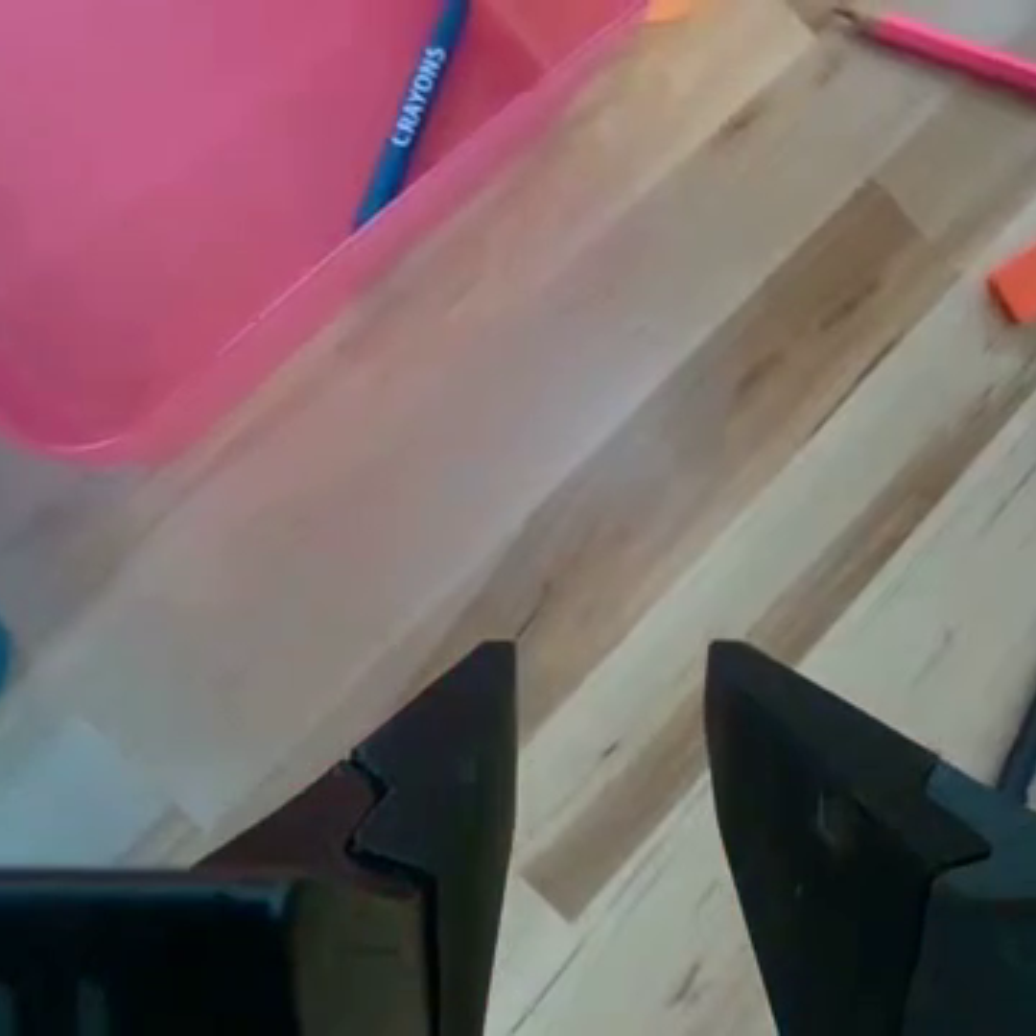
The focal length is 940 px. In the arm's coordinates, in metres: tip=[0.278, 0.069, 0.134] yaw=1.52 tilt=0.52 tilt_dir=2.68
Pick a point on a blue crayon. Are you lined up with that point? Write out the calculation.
Blue crayon: at (410, 122)
Going straight down, the gripper lands at: (459, 665)
Gap right in the image ≈ -0.017 m
Gap up in the image ≈ 0.147 m
Image right, in the arm's axes = (cos(yaw), sin(yaw)) = (cos(1.52), sin(1.52)) = (0.051, 0.999)
Image up, in the arm's axes = (-sin(yaw), cos(yaw)) = (-0.999, 0.051)
Move = gap right × image right + gap up × image up = -0.017 × (0.051, 0.999) + 0.147 × (-0.999, 0.051) = (-0.148, -0.009) m
Goal = tip + move = (0.278, 0.069) + (-0.148, -0.009) = (0.130, 0.060) m
Distance to move = √((-0.148)² + (-0.009)²) = 0.148 m
Lined up (within 0.02 m)? 0.148 ≥ 0.02, so no
